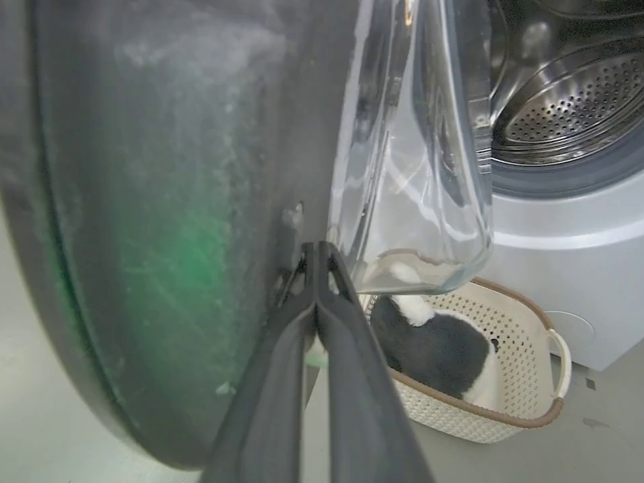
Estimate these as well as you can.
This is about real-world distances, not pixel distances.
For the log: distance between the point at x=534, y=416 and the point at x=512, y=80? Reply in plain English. I get 65.5 centimetres.
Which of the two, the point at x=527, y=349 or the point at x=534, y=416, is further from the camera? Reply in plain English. That would be the point at x=527, y=349.
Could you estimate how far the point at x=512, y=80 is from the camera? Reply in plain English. Estimated at 68.8 centimetres.
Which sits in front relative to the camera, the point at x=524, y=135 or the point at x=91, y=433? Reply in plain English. The point at x=91, y=433, I think.
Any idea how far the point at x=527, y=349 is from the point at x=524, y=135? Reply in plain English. My estimate is 48.7 centimetres.
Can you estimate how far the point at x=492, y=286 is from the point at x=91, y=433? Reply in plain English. About 69.7 centimetres.
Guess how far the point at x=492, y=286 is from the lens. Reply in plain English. Approximately 56.1 centimetres.
